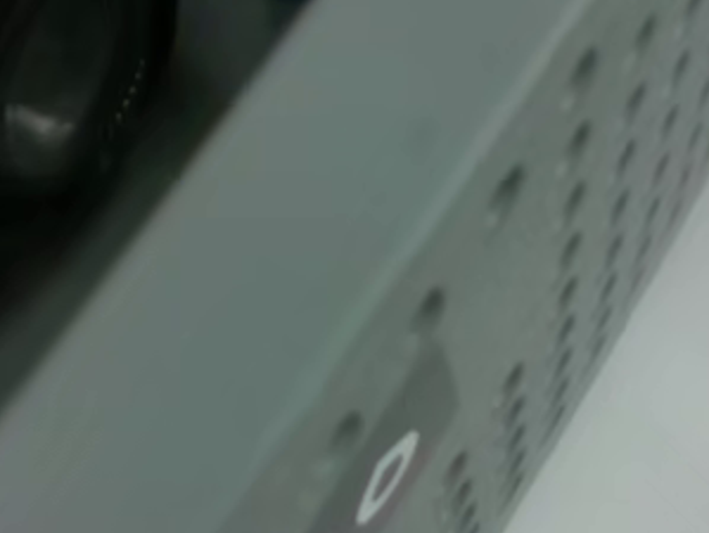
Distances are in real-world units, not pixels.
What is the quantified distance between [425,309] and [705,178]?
4.93 inches

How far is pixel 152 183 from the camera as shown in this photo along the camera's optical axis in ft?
0.774

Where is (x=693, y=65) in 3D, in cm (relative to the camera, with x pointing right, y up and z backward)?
(3.2, 1.9, -14.2)

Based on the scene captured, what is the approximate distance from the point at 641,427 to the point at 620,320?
0.081ft

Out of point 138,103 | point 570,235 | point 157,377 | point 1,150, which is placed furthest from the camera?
point 138,103

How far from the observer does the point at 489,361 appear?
123mm

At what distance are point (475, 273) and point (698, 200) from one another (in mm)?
128

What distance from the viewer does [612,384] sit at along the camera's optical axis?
21.4 centimetres

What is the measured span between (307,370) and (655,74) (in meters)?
0.077

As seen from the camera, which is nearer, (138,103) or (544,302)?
(544,302)

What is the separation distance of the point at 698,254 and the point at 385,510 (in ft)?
0.385

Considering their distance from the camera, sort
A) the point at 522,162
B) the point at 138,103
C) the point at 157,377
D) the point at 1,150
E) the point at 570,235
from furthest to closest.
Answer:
the point at 138,103 > the point at 1,150 > the point at 570,235 > the point at 522,162 > the point at 157,377

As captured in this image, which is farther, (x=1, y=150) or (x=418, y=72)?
(x=1, y=150)

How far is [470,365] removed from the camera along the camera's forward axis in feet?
0.383

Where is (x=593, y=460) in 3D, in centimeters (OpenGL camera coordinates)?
(3.5, -2.8, -21.0)

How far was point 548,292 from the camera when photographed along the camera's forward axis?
13.2 centimetres

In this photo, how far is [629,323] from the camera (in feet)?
0.710

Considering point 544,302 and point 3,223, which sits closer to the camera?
point 544,302

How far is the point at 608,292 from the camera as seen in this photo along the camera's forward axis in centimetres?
16.7

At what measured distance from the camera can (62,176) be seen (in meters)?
0.211

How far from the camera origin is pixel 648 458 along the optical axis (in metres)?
0.209

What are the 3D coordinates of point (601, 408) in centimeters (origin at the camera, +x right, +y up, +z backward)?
(3.6, -2.1, -21.3)
